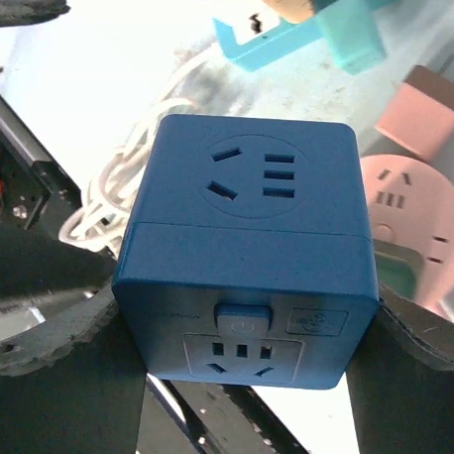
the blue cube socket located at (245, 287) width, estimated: 0.056 m.
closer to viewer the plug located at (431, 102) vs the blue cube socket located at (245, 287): The blue cube socket.
